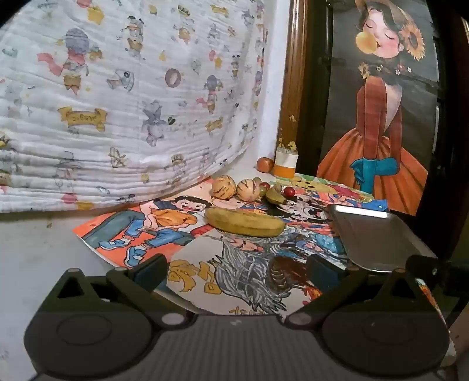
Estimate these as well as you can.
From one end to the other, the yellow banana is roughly 12 cm.
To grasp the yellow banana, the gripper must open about 4 cm.
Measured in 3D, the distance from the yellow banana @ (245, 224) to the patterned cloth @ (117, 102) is 26 cm.
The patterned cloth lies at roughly 24 cm from the camera.
